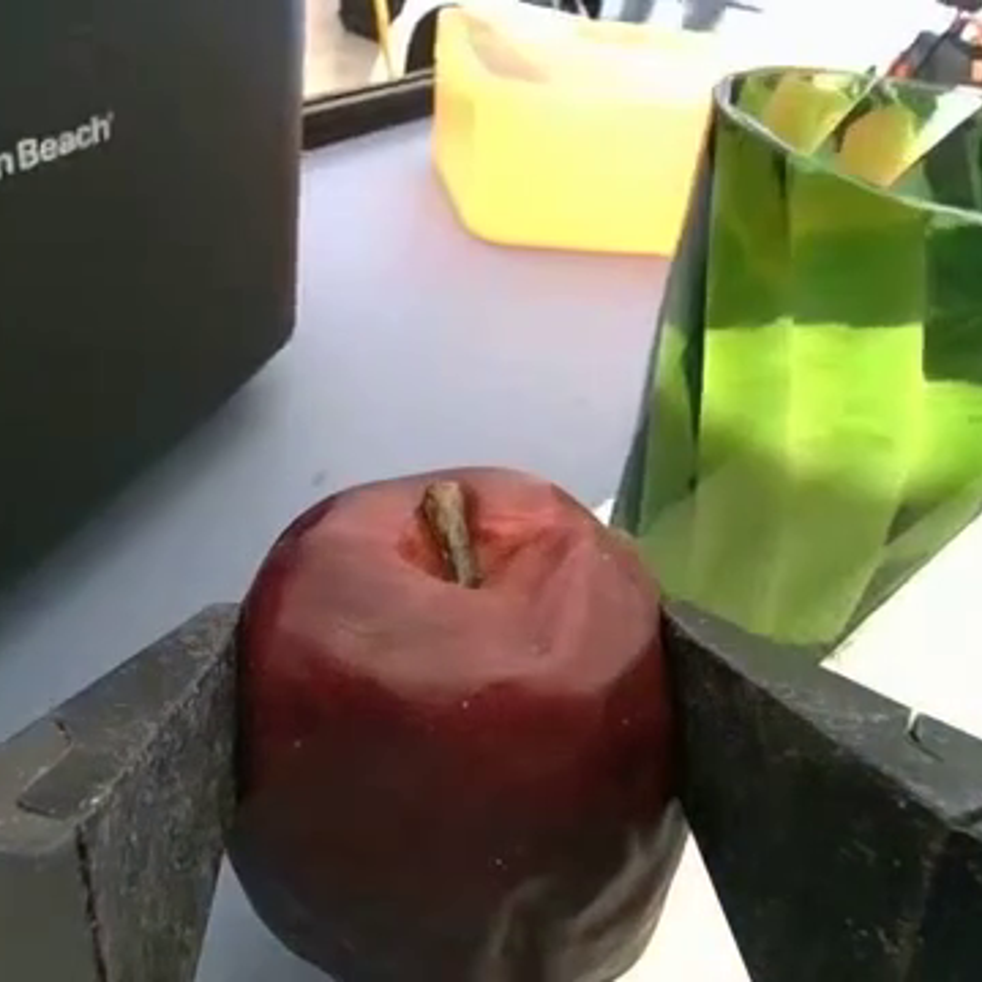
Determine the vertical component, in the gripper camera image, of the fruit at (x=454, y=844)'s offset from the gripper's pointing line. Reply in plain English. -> To bring the jaws onto the fruit at (x=454, y=844) vertically in the wrist view, the gripper should travel 0.009 metres down.
